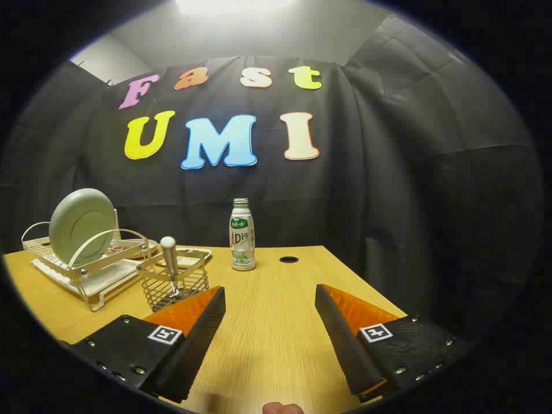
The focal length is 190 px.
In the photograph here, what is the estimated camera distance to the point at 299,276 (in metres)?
0.390

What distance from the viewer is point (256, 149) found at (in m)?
0.790

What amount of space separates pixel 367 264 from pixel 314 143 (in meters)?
0.647

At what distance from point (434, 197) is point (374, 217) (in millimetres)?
279

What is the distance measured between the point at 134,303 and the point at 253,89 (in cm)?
108.8

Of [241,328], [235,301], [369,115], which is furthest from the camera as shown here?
[369,115]

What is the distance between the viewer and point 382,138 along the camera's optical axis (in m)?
0.671

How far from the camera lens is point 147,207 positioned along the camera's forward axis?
721mm

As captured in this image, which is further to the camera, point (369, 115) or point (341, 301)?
point (369, 115)

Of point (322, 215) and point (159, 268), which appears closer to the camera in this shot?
point (159, 268)

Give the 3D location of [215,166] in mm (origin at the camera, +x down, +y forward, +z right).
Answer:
(-204, 773, -262)

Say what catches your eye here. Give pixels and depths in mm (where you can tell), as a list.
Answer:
- light wooden bench [268, 322]: 214 mm
- white wire dish rack [89, 270]
- round pale green plate [81, 226]
- wire mesh basket [172, 283]
- metal spoon [168, 256]: 141 mm

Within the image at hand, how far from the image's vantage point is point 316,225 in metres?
0.783

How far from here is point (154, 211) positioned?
72.6cm

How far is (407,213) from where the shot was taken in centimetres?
58.2

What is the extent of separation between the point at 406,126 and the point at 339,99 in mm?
416

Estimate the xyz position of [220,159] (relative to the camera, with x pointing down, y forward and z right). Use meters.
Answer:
(-0.239, 0.776, -0.241)

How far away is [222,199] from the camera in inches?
30.42
